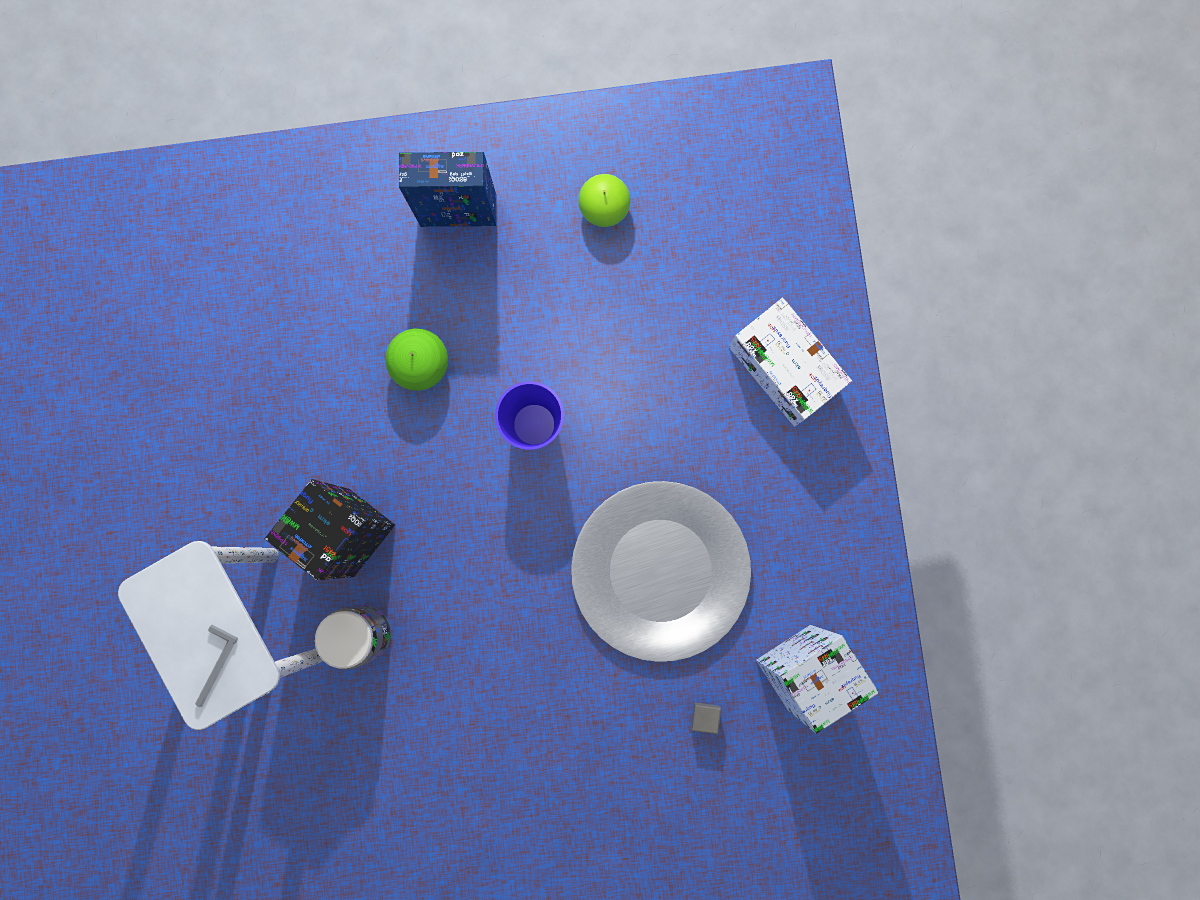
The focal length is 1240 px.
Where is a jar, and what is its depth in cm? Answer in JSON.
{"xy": [352, 636], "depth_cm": 134.0}
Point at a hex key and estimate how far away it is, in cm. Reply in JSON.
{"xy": [219, 662], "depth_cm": 119.4}
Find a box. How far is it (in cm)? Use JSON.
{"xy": [329, 531], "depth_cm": 127.1}
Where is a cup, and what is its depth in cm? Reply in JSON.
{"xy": [529, 415], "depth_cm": 147.5}
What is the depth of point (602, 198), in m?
1.443
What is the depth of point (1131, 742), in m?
2.341
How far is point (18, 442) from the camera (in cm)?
147.7
